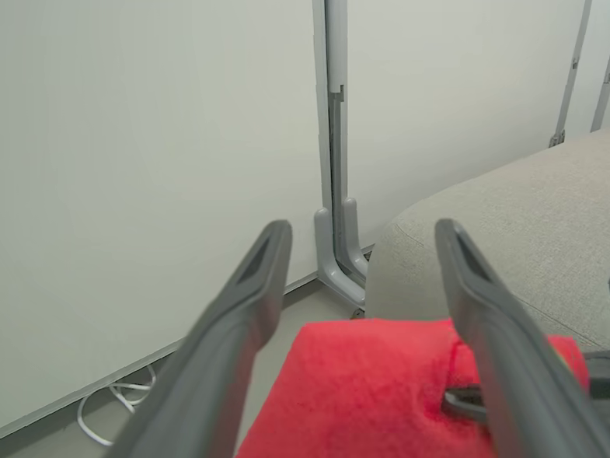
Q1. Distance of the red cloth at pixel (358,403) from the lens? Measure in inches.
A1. 5.8 in from the camera.

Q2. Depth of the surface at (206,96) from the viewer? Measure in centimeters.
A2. About 63.3 cm.

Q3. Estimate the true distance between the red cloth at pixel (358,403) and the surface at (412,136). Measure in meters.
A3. Roughly 0.871 m in a straight line.

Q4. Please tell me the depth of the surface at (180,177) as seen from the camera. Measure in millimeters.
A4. 665 mm, roughly.

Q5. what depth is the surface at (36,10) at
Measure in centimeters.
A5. About 48.5 cm.

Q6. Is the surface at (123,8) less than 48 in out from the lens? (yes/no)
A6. yes

